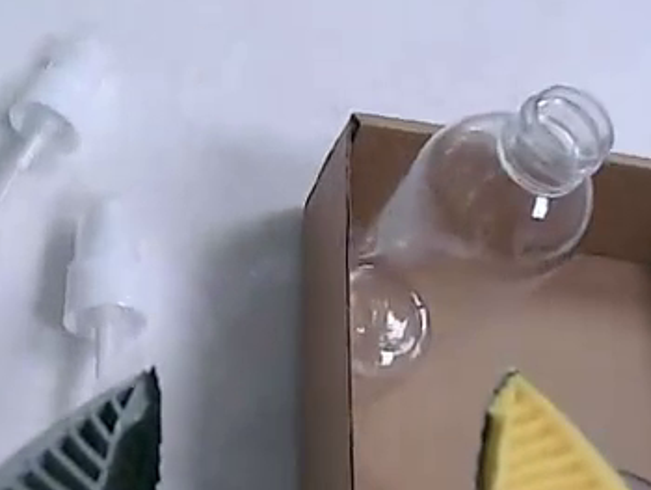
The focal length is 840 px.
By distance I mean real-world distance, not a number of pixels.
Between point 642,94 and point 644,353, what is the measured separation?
99mm

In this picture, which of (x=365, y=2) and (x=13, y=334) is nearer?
(x=13, y=334)

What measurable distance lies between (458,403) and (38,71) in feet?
0.512

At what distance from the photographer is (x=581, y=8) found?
1.063 feet

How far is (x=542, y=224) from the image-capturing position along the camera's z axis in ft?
0.568

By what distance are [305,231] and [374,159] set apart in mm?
31

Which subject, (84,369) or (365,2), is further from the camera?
(365,2)

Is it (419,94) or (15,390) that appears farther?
(419,94)

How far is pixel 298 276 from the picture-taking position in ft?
0.822

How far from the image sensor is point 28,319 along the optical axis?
0.703ft

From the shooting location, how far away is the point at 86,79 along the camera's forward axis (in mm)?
245

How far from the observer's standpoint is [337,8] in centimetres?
29.2

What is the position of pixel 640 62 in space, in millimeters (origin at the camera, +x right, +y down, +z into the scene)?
(113, -66, 325)

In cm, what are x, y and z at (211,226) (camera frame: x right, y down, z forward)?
(-3.4, -0.5, 24.8)

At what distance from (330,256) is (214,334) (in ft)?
0.154

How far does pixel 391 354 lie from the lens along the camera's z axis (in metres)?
0.243

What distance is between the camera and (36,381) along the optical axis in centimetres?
20.8

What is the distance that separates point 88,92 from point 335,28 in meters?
0.090

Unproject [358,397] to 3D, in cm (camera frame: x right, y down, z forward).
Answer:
(0.9, 4.2, 23.6)

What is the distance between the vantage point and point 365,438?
231 mm

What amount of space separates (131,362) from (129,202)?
47 millimetres
